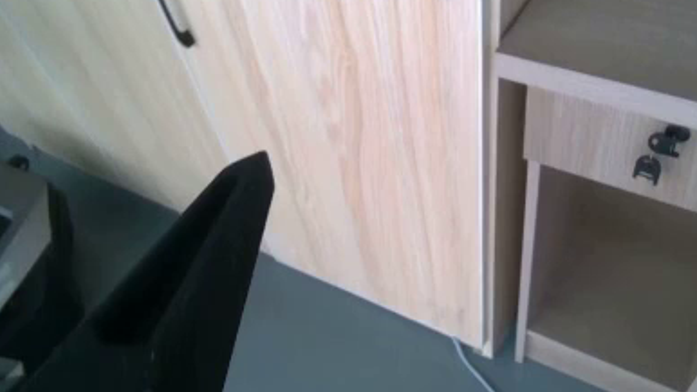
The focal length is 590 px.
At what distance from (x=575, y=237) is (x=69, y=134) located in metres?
1.00

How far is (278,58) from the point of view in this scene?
71.3 centimetres

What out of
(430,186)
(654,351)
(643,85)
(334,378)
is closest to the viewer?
(643,85)

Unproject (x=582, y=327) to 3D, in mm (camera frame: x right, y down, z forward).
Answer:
(387, 220, 937)

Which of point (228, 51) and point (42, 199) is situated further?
point (42, 199)

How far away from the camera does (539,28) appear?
0.55 meters

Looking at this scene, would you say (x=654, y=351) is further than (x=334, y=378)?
No

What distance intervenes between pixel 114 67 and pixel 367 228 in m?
0.45

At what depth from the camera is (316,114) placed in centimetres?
75.4

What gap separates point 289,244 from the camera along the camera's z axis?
3.559 ft

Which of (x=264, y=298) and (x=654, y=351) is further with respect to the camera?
(x=264, y=298)

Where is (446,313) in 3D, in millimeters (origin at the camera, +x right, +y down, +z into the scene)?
(165, 195, 963)

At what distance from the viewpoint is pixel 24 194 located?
44.92 inches

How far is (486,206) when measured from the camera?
0.71 metres

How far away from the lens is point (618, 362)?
893mm

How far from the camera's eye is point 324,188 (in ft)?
2.88

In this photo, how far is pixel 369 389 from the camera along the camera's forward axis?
1061 mm

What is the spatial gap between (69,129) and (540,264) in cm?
93.8

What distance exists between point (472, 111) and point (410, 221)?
249mm

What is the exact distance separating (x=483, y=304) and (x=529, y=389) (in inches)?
9.59

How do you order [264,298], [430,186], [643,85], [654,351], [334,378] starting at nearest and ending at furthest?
1. [643,85]
2. [430,186]
3. [654,351]
4. [334,378]
5. [264,298]

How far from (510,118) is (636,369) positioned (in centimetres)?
51.5

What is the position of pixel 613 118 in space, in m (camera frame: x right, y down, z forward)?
(0.246, -0.071, 0.523)
